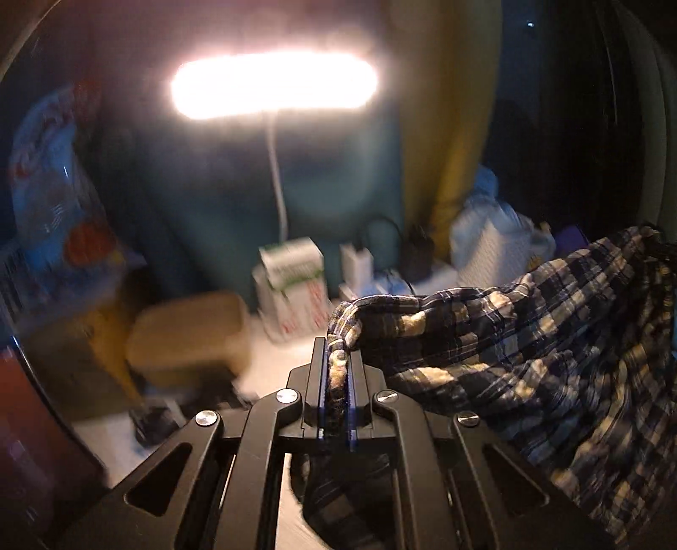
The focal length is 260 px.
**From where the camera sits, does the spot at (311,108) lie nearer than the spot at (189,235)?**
Yep.

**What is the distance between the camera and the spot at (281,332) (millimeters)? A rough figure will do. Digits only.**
321

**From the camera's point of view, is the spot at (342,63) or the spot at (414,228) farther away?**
spot at (414,228)

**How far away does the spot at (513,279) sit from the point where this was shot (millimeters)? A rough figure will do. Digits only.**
350

